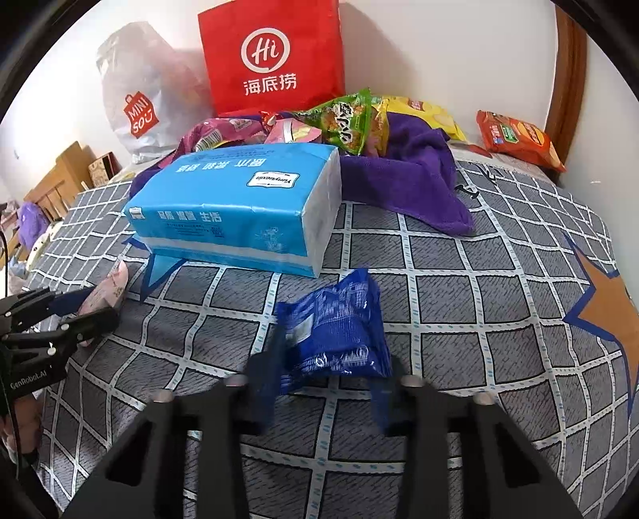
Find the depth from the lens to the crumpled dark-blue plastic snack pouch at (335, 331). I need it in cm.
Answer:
around 9.5 cm
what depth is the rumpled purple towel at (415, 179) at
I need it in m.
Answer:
around 0.173 m
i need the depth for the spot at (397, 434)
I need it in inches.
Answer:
around 2.5 in
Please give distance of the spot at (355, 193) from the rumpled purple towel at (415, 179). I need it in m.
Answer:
around 0.052 m
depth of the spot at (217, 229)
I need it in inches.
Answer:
around 5.3 in
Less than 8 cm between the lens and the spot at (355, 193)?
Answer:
nope
